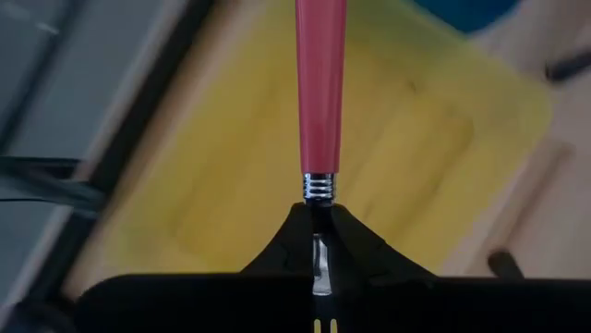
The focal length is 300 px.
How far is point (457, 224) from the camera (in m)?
0.238
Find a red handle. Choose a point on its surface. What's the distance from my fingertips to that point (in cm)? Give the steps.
Where the fingertips would meet: at (325, 221), depth ≈ 11.0 cm
Red handle: at (319, 106), depth ≈ 9.6 cm
Ahead = object depth - fingertip depth = 9.6 - 11.0 = -1.4 cm
Right of the fingertips ≈ -0.3 cm
Down from the fingertips ≈ -3.9 cm
Straight-line distance = √(ahead² + right² + down²) = √((-1.4)² + (-0.3)² + (-3.9)²) = 4.2 cm
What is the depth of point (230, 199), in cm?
25.0
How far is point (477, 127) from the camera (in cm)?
23.6
